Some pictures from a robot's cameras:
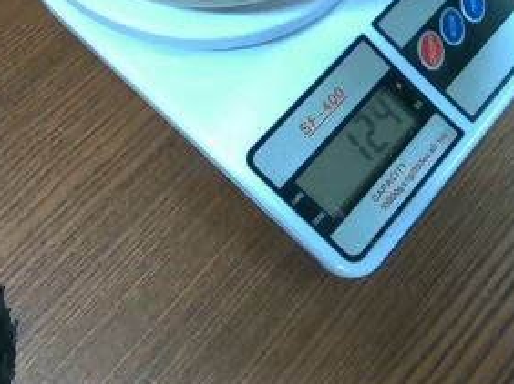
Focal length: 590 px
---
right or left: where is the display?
right
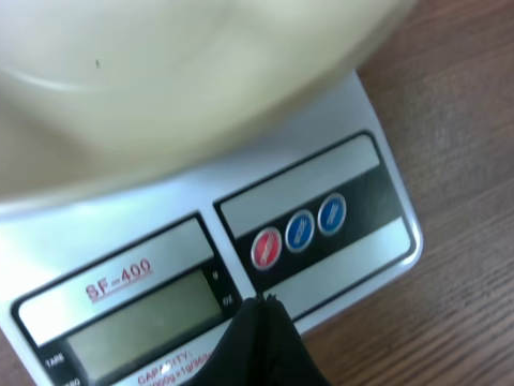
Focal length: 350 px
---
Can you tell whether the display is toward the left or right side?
left
